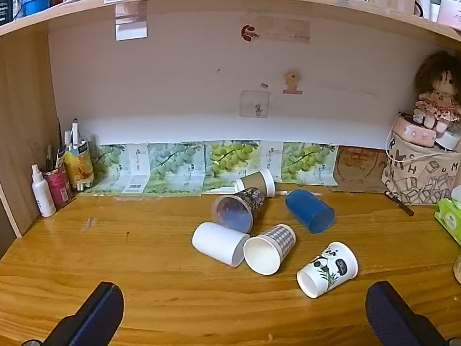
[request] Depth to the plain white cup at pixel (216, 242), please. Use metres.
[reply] 0.494 metres
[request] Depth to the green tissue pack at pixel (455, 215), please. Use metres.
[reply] 0.565 metres
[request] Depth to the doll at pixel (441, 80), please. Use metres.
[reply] 0.574 metres
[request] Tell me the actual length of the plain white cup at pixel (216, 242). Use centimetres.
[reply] 9.3 centimetres
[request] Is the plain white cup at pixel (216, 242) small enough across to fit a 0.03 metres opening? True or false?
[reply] False
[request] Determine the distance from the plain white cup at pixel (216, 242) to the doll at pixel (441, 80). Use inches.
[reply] 26.4 inches
